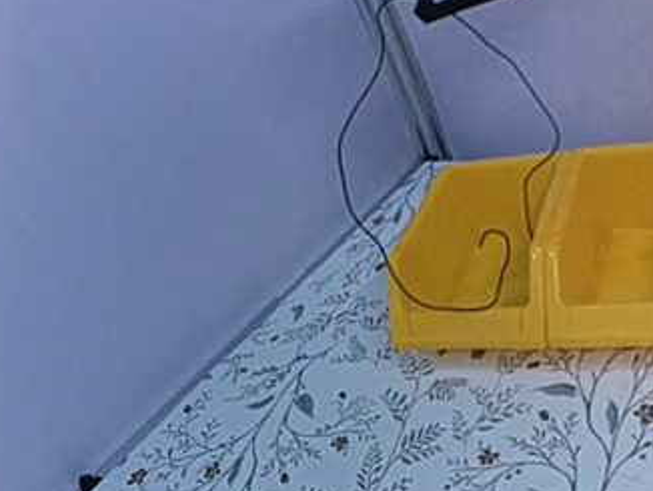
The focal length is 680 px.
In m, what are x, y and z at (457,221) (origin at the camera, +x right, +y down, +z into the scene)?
(0.114, -0.021, 0.589)

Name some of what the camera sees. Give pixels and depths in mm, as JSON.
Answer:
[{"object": "yellow bin", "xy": [633, 319], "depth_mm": 408}]

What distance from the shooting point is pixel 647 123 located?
658mm

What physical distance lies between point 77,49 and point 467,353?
1.337 ft

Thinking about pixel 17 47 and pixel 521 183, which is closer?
pixel 17 47

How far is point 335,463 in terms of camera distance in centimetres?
46.2

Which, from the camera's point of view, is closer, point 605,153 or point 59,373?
point 605,153

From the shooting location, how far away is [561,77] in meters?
0.70

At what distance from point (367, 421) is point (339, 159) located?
361 mm

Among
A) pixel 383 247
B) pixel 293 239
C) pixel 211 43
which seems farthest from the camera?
pixel 293 239

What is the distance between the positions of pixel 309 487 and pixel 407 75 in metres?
0.53

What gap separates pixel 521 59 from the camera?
716mm

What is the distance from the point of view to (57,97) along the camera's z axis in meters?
0.54

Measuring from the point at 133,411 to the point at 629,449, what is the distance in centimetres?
43.4

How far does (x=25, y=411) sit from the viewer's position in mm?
529

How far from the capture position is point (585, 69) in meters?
0.67

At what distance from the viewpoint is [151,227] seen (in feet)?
1.99

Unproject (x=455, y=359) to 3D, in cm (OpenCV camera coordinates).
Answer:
(9.8, 8.5, 50.4)
